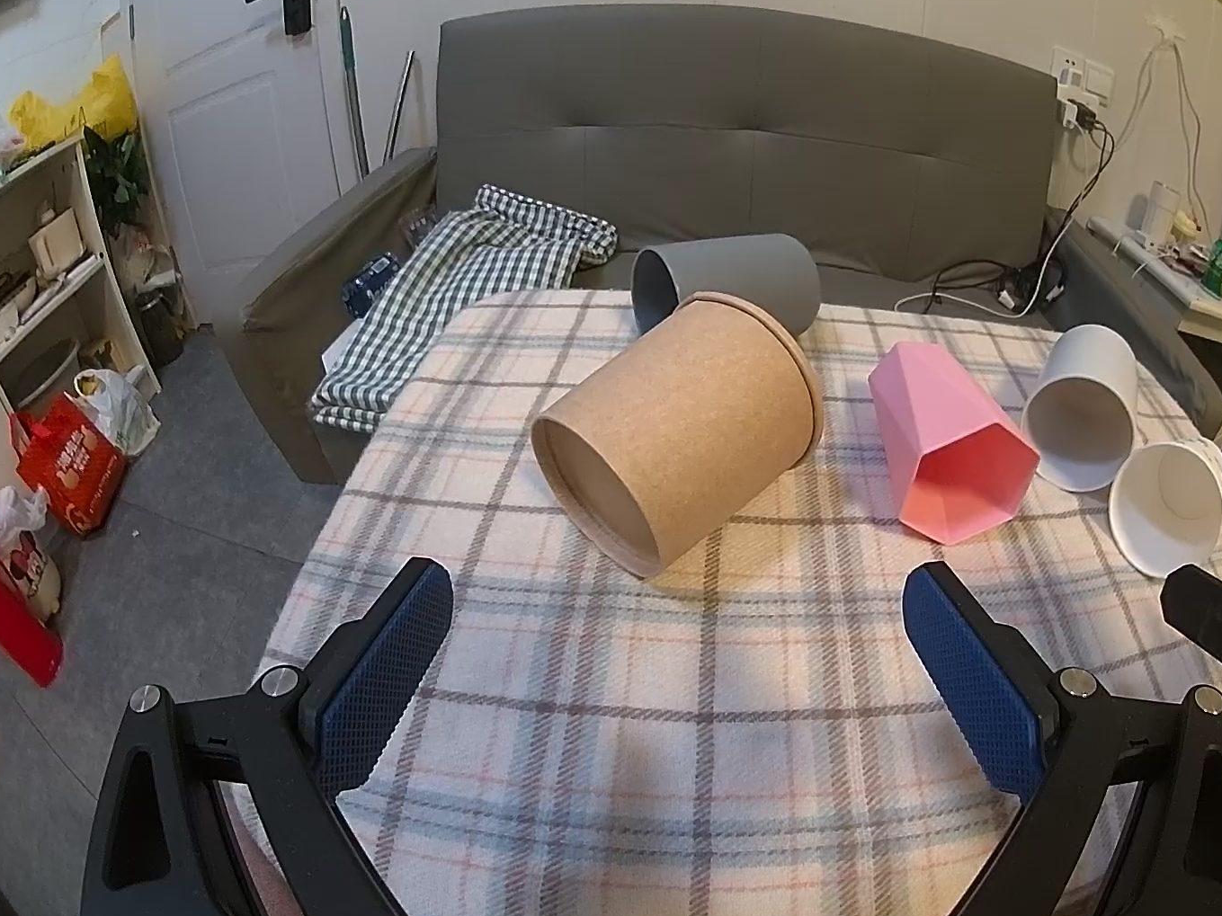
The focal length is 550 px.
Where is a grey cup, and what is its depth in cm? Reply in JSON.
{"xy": [763, 269], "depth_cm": 30.7}
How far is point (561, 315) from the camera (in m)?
0.371
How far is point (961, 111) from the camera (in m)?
0.766
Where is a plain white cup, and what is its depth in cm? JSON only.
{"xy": [1078, 419], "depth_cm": 27.1}
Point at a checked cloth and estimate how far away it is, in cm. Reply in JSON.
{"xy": [723, 760], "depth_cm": 15.5}
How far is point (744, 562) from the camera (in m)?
0.221
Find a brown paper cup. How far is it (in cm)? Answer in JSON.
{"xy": [688, 422], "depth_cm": 18.3}
